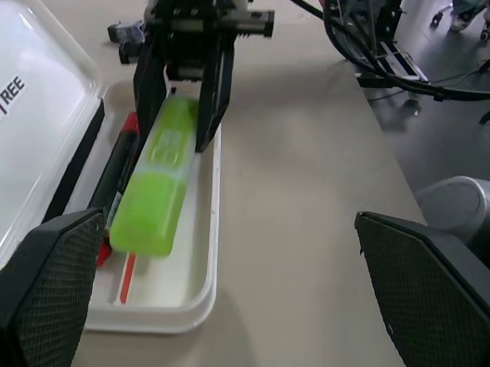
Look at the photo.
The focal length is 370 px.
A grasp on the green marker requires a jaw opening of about 1.0 inches.
